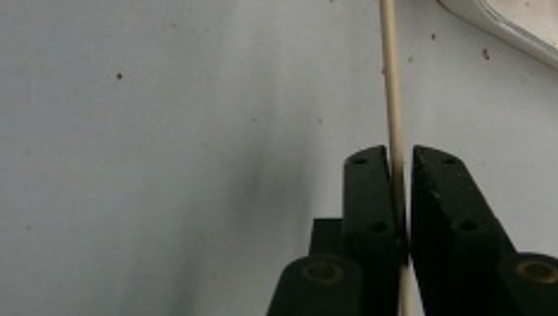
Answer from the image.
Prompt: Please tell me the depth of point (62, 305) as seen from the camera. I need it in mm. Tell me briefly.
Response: The camera is separated from point (62, 305) by 98 millimetres.

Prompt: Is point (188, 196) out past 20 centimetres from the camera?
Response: no

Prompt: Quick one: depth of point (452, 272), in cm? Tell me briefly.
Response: From the lens, point (452, 272) is about 6.8 centimetres away.

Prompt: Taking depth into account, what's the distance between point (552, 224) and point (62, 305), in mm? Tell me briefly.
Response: Taking depth into account, point (552, 224) and point (62, 305) are 164 millimetres apart.

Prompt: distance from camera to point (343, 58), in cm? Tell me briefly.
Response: From where the picture was taken, point (343, 58) is about 12.9 centimetres away.

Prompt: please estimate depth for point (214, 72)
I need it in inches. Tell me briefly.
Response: Point (214, 72) sits 4.4 inches from the camera.

